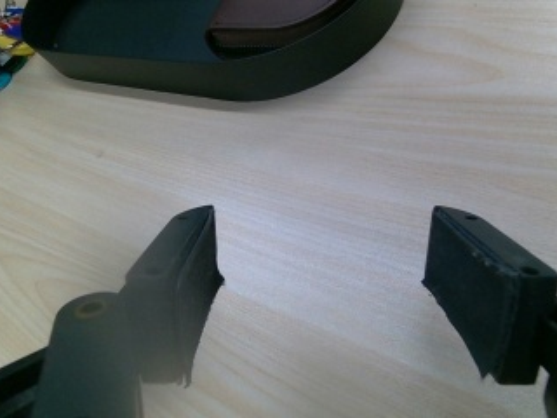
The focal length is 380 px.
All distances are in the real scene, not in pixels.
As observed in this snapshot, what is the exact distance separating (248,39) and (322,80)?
0.04 m

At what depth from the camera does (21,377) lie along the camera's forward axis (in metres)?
0.06

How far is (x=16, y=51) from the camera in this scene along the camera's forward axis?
0.32 meters

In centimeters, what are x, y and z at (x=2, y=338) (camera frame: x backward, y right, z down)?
(-19.4, -14.0, 6.6)

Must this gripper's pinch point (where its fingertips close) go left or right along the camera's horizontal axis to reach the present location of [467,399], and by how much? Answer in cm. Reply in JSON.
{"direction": "right", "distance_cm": 4.8}

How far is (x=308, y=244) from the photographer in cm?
15.9

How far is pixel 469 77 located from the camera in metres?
0.17

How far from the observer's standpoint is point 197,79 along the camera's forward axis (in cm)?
20.8

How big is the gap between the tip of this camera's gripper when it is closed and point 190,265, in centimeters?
4.5

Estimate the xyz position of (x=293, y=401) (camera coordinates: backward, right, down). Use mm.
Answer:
(-134, 5, 69)

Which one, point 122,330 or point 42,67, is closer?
point 122,330

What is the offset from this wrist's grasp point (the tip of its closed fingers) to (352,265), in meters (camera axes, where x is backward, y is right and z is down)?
(-0.037, 0.018, 0.014)

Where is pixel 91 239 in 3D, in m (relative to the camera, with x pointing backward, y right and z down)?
(-0.204, -0.100, 0.016)

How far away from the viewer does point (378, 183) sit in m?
0.16

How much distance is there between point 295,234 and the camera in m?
0.16

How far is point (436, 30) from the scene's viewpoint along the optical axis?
187mm

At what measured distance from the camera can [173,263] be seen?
2.89 inches

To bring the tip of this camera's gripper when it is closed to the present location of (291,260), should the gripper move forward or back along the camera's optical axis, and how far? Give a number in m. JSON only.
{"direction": "forward", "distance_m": 0.047}

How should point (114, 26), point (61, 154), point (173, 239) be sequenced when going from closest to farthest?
1. point (173, 239)
2. point (61, 154)
3. point (114, 26)

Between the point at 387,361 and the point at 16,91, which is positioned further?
the point at 16,91

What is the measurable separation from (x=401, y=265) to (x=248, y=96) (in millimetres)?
121

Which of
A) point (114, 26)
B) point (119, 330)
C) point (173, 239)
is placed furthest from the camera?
point (114, 26)

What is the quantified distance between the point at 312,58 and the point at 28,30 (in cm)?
24.5

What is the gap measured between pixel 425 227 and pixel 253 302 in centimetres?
7.5

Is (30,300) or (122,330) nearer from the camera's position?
(122,330)

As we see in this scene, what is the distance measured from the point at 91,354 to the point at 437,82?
0.574ft

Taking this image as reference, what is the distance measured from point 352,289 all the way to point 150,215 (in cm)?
11.2
